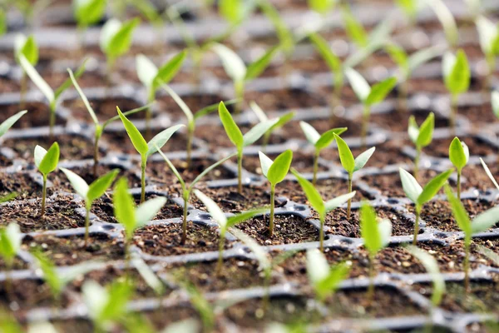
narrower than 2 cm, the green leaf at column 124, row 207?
Yes.
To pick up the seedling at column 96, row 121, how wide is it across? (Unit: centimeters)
Best guess: 3.4 cm.
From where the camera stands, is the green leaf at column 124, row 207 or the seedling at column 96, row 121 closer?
Should be the green leaf.
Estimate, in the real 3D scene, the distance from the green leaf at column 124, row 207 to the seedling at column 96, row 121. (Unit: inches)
Just about 4.8 in.
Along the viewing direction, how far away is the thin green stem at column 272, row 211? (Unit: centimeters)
I'd say 69.5 cm.
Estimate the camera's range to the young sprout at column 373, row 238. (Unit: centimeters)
The young sprout at column 373, row 238 sits about 61.8 cm away.
